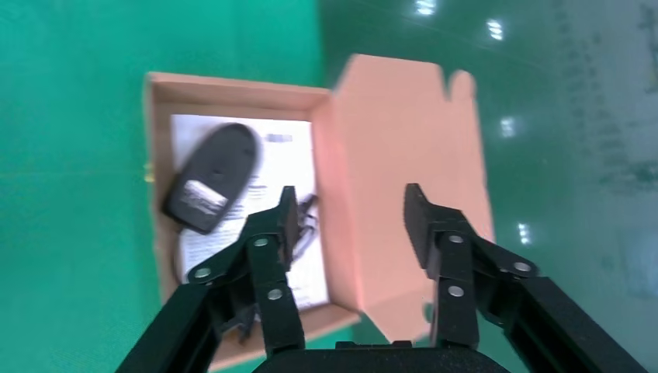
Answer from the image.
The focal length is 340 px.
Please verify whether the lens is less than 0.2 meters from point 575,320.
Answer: yep
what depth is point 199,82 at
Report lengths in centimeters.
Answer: 30.2
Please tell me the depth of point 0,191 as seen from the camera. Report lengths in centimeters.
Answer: 25.0
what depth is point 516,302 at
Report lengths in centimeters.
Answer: 9.9
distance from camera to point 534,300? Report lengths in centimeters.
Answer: 9.1
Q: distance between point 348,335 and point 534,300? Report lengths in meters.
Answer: 0.315
